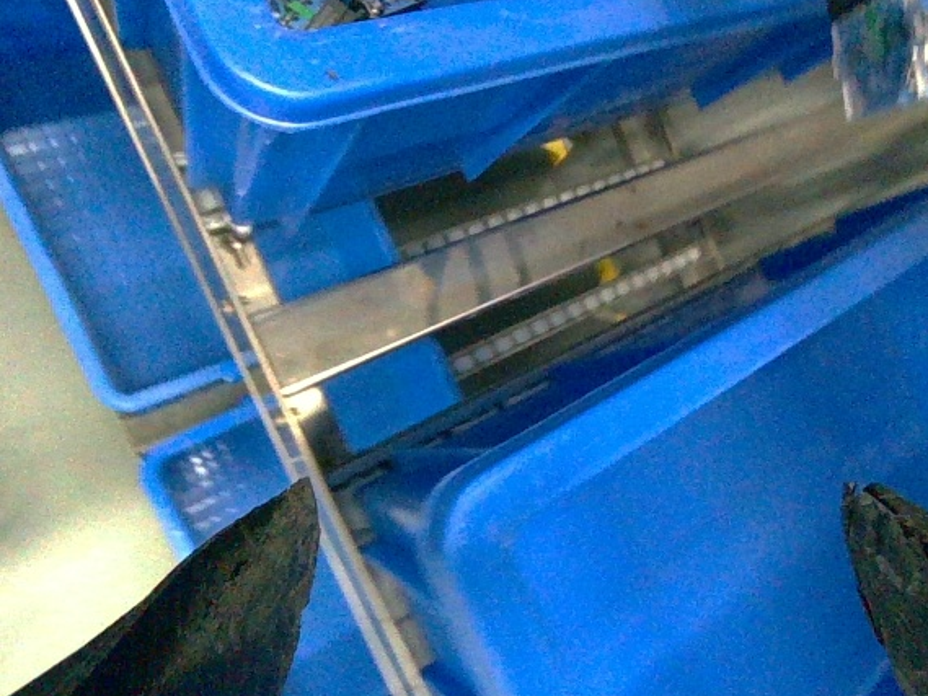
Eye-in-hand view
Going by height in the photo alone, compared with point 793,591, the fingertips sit higher.
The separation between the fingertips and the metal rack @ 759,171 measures 41.8 centimeters.
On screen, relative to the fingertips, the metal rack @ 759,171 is higher.
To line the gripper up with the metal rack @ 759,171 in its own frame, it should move 15.7 centimeters right and 4.3 centimeters down.
